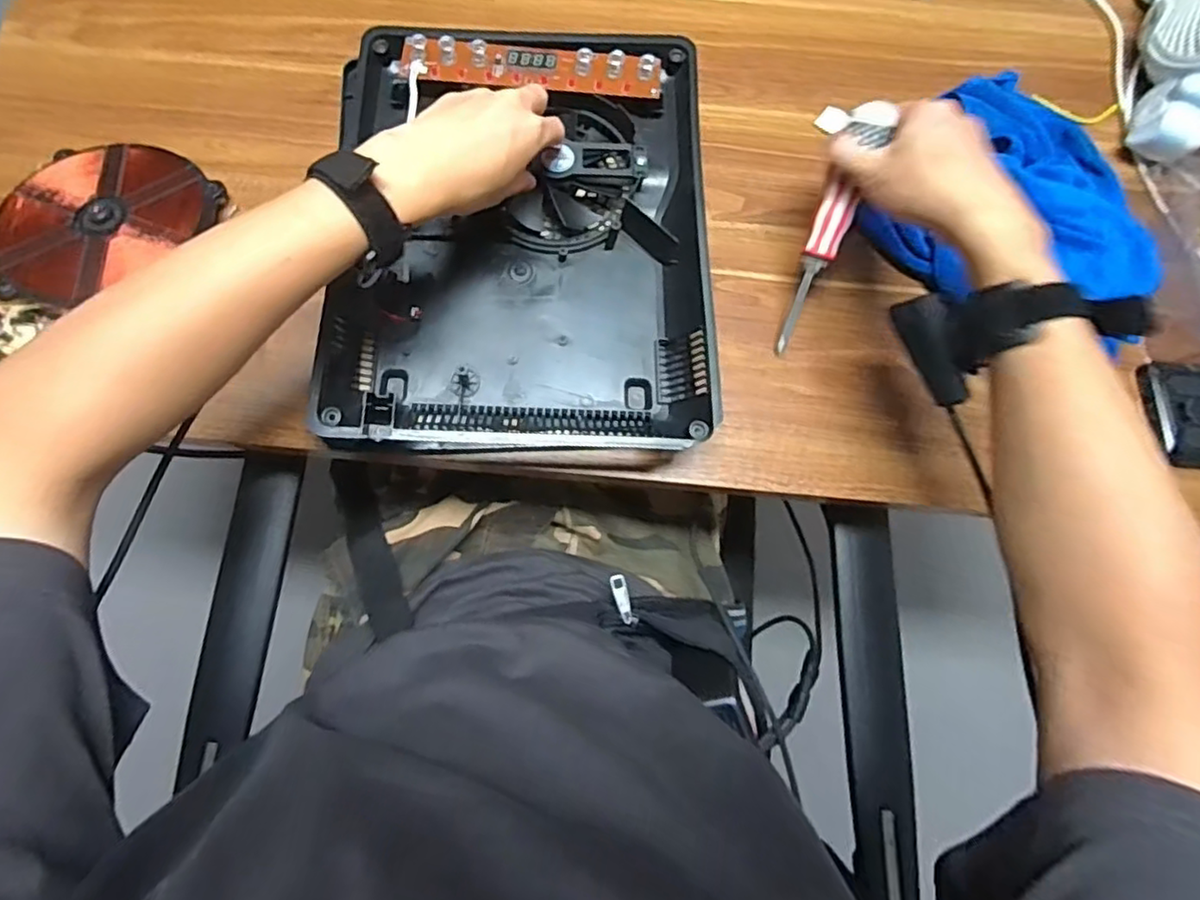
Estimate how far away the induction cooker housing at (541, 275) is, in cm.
49.3
